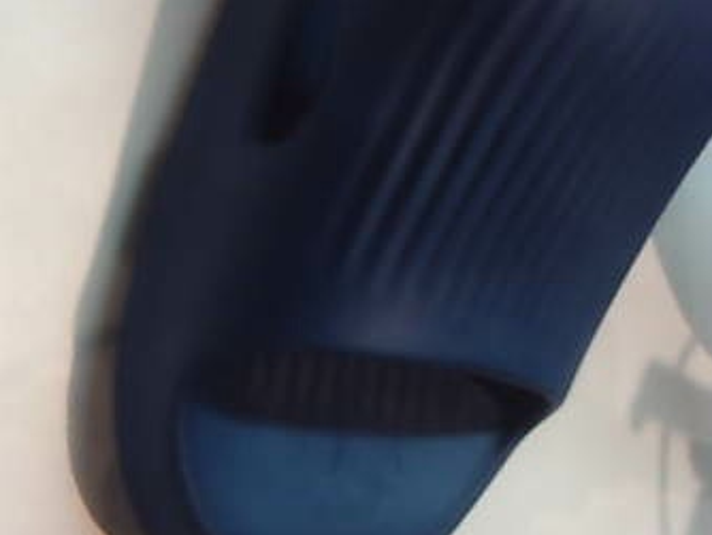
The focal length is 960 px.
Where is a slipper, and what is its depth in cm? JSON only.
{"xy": [476, 58], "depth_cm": 17.1}
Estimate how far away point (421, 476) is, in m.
0.219
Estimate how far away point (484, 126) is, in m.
0.174
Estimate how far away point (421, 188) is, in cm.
17.2
